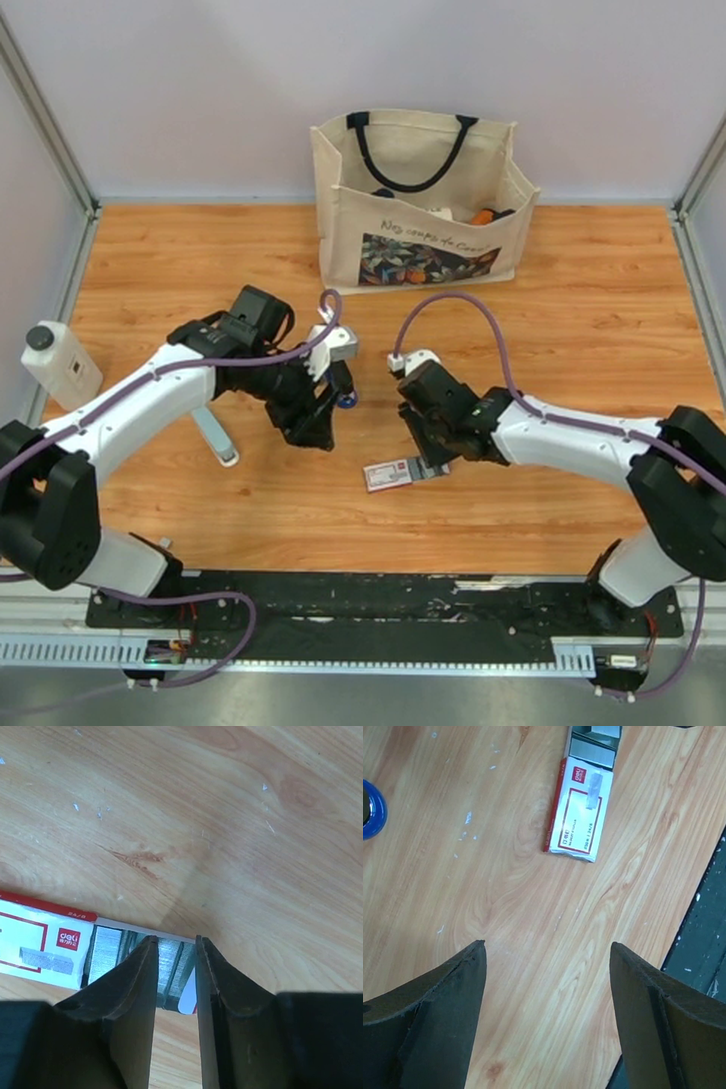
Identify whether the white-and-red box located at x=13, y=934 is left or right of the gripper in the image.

left

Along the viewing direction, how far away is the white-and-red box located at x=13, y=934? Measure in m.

0.151

